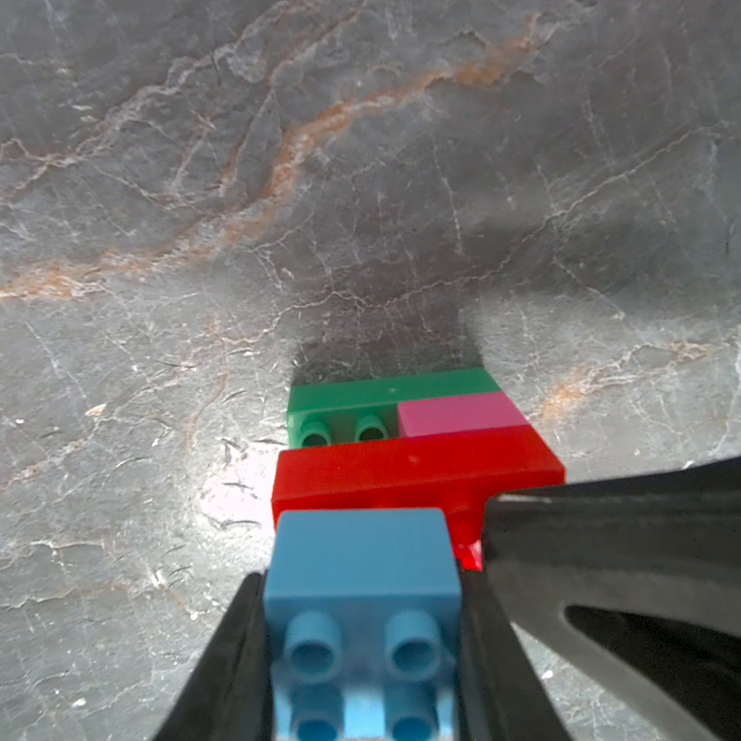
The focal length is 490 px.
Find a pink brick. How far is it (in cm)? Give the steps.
Position in the image: (483, 409)
Opposite edges: (398, 420), (517, 408)
Span in the image = sqrt((517 - 398)**2 + (420 - 408)**2) = 120 px
Actual span ~ 3.3 cm
Distance from the camera = focal length * actual span / span in the image = 490 * 3.3 / 120 = 13.5 cm
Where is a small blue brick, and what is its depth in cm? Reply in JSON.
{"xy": [362, 588], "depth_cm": 8.0}
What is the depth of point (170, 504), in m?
0.16
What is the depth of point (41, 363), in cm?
14.7
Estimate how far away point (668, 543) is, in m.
0.08
